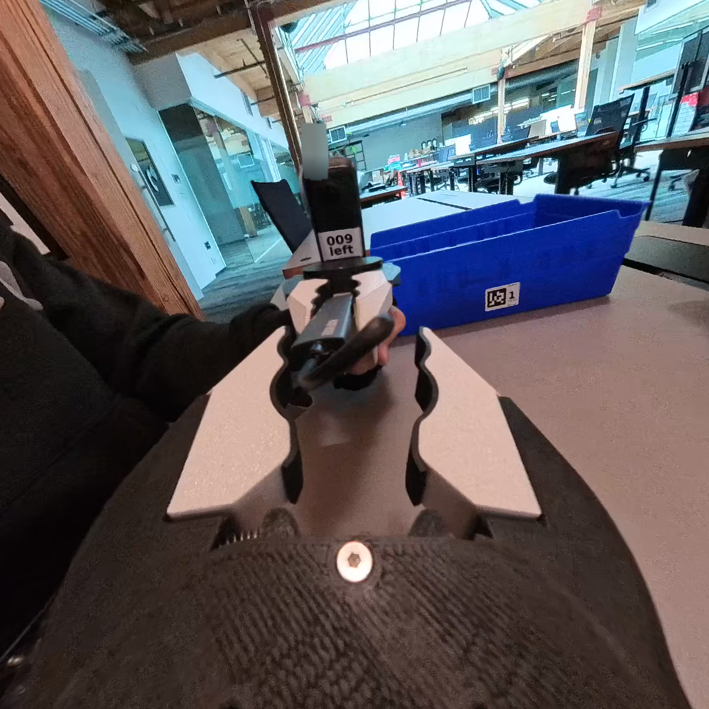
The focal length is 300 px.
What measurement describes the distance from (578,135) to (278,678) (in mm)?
6652

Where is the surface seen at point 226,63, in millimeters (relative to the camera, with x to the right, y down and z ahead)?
(-2142, -4855, 4966)

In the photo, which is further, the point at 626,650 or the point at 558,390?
the point at 558,390

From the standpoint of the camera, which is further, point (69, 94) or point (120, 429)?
point (69, 94)

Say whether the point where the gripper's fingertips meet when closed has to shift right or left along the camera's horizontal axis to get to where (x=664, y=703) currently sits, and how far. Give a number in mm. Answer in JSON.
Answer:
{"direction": "right", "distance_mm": 41}

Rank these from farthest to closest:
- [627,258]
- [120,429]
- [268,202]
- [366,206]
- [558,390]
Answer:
[366,206] → [268,202] → [627,258] → [120,429] → [558,390]

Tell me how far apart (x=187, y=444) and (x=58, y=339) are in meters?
0.32

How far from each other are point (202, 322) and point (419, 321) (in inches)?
10.81

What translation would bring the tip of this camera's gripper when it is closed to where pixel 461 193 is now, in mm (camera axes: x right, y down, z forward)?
(500, -742, 1243)

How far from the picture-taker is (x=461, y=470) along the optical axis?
0.226 ft

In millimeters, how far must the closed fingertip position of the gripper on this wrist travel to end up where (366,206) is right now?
3122

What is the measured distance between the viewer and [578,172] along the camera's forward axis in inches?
117.50

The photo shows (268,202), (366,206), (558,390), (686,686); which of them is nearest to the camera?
(686,686)

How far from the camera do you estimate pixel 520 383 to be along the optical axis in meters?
0.27

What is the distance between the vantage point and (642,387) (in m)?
0.24

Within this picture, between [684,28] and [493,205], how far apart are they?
7.46 metres

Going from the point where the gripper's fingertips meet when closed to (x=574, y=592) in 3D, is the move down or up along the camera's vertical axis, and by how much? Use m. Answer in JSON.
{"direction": "down", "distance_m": 0.054}

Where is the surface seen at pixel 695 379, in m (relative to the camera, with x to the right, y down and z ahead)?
(0.266, 0.019, 0.232)

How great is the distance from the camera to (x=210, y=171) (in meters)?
4.90

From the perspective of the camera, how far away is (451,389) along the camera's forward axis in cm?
9.3

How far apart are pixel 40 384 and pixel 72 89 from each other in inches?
31.58

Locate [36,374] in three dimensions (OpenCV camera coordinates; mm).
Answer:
(-272, 17, 254)

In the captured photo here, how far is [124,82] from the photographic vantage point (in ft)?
12.39

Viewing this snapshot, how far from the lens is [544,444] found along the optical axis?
0.248ft

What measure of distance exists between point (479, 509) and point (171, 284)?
97.8 cm

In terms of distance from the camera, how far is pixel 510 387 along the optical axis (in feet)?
0.88

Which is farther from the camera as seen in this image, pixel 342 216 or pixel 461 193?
pixel 461 193
